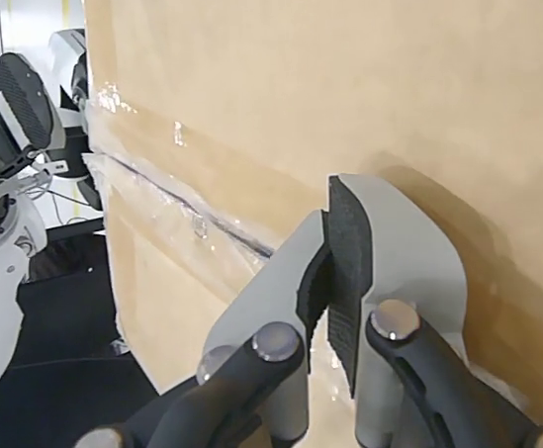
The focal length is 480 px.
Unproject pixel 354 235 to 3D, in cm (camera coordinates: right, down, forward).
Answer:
(1.7, 0.3, 9.9)

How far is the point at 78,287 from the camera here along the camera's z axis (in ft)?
3.33

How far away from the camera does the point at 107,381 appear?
933mm

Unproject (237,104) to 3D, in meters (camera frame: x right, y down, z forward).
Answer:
(-0.013, -0.042, 0.175)

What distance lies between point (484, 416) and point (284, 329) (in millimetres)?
34

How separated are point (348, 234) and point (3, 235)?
1.254ft

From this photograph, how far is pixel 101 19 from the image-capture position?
0.24m

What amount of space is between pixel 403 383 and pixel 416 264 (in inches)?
0.88

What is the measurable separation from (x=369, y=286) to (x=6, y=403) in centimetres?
90.2

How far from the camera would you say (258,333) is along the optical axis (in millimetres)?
84

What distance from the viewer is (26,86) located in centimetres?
29.4

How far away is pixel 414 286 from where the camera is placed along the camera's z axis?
0.278 ft

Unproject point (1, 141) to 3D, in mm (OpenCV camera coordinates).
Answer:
(-168, -50, 321)

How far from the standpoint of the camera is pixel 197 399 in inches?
2.98

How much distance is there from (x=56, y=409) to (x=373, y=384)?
91.3 cm

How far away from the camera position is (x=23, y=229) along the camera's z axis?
0.44 metres

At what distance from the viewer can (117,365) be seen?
0.96 m
